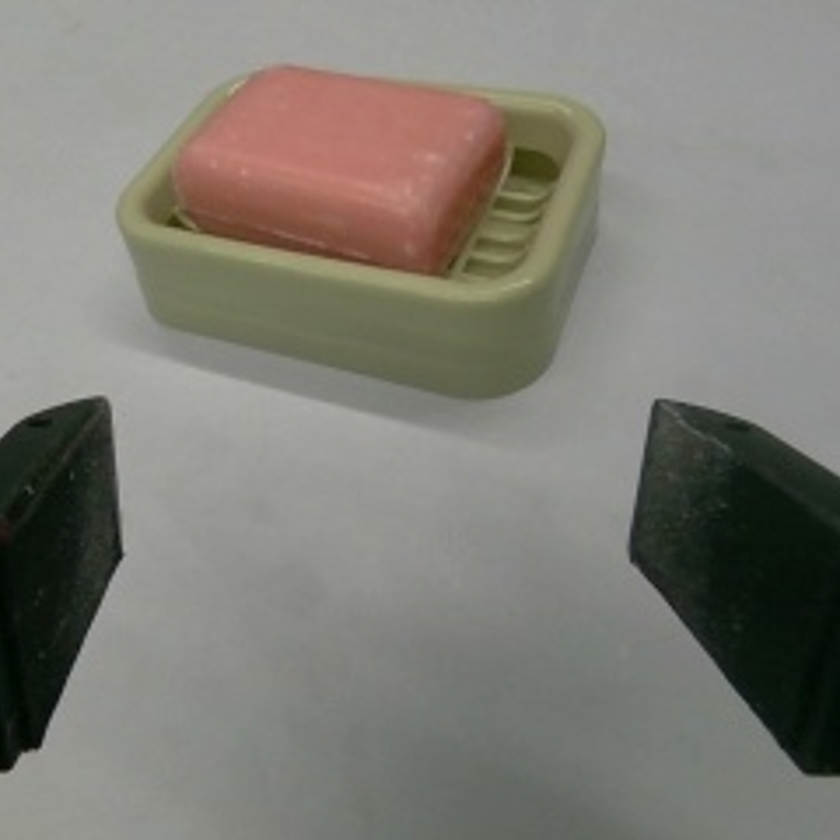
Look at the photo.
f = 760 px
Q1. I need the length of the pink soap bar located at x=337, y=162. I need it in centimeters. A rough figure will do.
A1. That's around 8 cm.

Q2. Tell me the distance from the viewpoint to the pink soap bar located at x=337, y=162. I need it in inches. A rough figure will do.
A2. Maybe 7 in.

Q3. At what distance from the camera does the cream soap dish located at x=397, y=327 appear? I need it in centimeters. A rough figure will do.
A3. I'd say 18 cm.

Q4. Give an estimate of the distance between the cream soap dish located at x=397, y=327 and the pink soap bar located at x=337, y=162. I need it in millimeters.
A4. approx 44 mm

